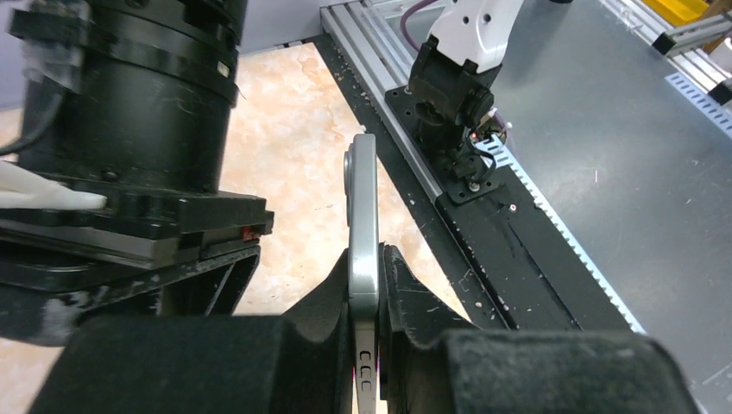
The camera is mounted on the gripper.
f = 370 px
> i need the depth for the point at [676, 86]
23.6 inches.
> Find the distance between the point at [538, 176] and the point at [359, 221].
17.7 inches.
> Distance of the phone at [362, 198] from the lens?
4.2 inches.
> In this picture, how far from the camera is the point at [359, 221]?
4.0 inches.
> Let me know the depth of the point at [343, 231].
17.0 inches.
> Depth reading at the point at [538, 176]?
19.3 inches.
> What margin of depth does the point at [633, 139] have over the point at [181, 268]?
16.6 inches.
